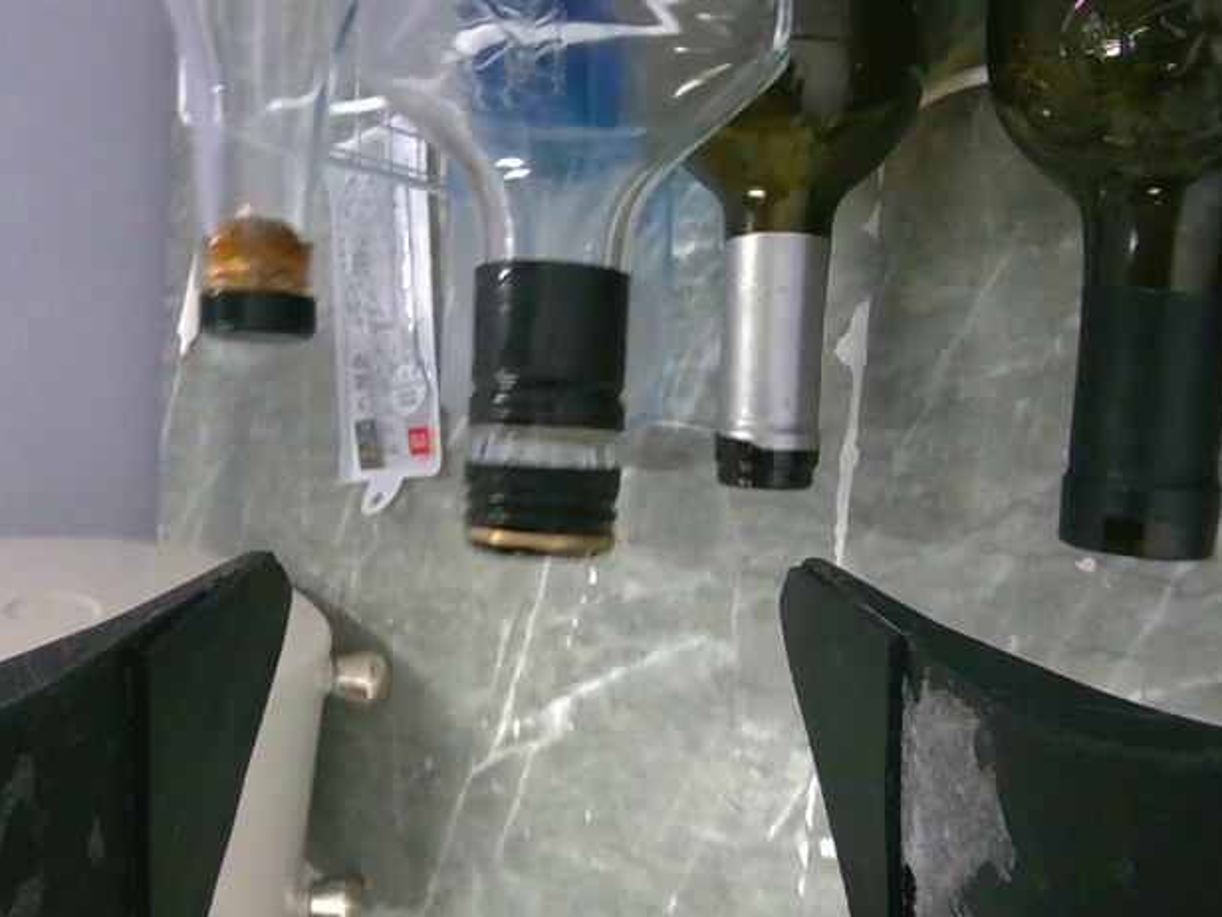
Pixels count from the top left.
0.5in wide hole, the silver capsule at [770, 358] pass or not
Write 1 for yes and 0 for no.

0

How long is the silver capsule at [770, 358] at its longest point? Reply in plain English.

End to end, the silver capsule at [770, 358] spans about 2.3in.

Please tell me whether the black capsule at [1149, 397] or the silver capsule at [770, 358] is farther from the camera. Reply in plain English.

Of the black capsule at [1149, 397] and the silver capsule at [770, 358], the one sitting further away is the silver capsule.

